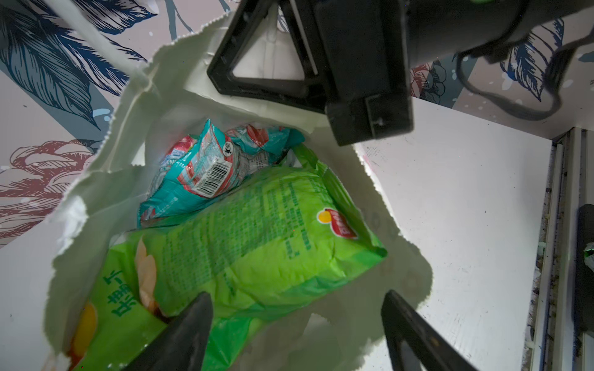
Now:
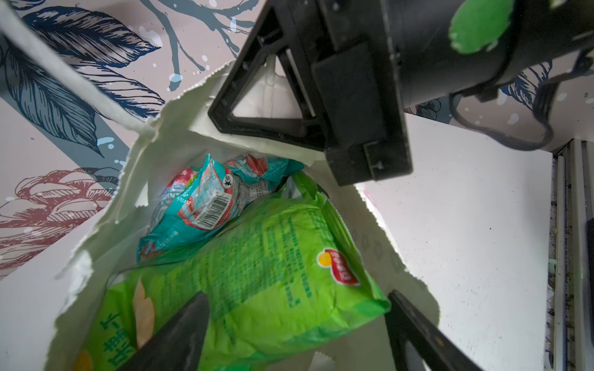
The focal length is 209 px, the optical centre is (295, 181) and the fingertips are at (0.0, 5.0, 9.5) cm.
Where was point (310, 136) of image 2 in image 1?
[312, 97]
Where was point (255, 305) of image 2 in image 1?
[254, 258]
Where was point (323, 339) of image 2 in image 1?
[321, 290]
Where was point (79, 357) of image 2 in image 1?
[85, 308]
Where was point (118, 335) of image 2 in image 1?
[121, 289]
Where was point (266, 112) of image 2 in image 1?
[267, 72]
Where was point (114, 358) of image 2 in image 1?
[118, 309]
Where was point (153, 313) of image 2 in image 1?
[155, 269]
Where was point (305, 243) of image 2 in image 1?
[305, 203]
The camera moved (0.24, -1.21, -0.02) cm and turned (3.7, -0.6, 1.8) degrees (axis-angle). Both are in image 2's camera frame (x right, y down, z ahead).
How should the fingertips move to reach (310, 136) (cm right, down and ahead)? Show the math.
In image 1: (312, 97)
Lens distortion: small
With the camera's turn undone = (312, 97) rotated by (-3.7, 0.6, -1.8) degrees = (311, 112)
Disparity in y = 112 − 136 = -24 px
Pixels from centre = 112 − 181 = -69 px
Depth = (focal length × move down − pixels from centre × move ahead) / disparity = (209 × (-1.21) − (-69) × (-0.02)) / (-24) = (-252.89 − 1.38) / (-24) = -254.27 / (-24) = 10.6 cm
Right of the camera ≈ 0.8 cm
Down from the camera ≈ -2.1 cm
Offset = (right, down, depth) − fingertips = (0.8, -2.1, 10.6) − (0.0, 5.0, 9.5) = (0.8, -7.1, 1.1) cm
Between the fingers? no
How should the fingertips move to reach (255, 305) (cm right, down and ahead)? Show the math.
In image 1: (254, 258)
Lens distortion: small, but non-square pixels can throw off triangulation
Depth ≈ 9.5 cm
Right of the camera ≈ -1.9 cm
Down from the camera ≈ 5.3 cm
Offset = (right, down, depth) − fingertips = (-1.9, 5.3, 9.5) − (0.0, 5.0, 9.5) = (-1.9, 0.3, 0.0) cm
Between the fingers? yes
